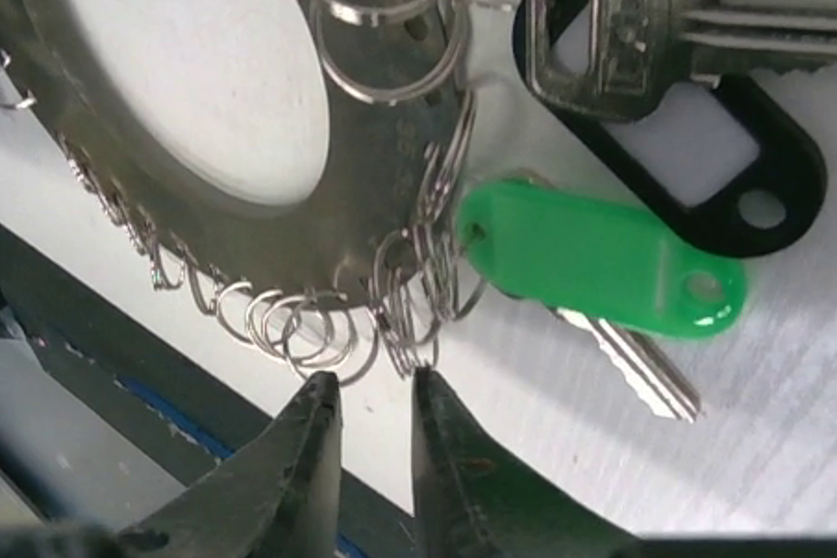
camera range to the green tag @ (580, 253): 12.8cm
